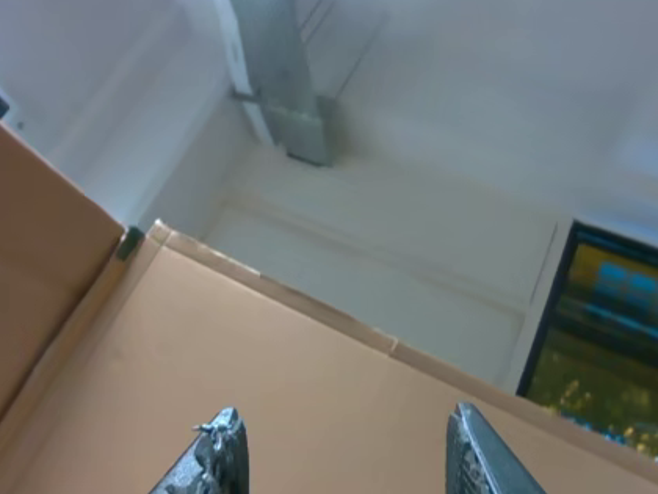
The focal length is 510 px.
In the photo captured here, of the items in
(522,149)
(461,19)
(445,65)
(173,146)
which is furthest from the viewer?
(173,146)

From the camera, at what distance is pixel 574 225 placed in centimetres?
273.2

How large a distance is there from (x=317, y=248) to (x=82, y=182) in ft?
4.233

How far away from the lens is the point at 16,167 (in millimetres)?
706

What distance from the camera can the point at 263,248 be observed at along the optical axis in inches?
119.06

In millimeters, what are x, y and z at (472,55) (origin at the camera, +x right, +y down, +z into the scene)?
(605, -804, 2107)

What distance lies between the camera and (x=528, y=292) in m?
2.651

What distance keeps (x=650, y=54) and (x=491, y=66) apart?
60.6cm

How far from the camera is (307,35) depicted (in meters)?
2.373

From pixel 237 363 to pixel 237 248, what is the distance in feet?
7.177

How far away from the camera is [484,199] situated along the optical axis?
288.5 centimetres

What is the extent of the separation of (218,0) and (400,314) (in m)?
1.745

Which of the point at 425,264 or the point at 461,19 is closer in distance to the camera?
the point at 461,19

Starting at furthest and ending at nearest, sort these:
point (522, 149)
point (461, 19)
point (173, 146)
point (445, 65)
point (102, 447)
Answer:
1. point (173, 146)
2. point (522, 149)
3. point (445, 65)
4. point (461, 19)
5. point (102, 447)

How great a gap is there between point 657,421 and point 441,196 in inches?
62.99

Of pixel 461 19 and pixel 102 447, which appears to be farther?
pixel 461 19

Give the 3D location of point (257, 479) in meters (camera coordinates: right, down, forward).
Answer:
(-0.010, 0.033, 0.072)

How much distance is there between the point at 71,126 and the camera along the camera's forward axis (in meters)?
2.633

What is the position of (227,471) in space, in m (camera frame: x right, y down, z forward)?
(-0.014, 0.032, 0.072)

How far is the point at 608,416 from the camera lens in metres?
2.408

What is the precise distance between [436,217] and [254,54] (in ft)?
4.271

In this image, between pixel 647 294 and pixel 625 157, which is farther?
pixel 647 294

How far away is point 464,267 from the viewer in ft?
9.066
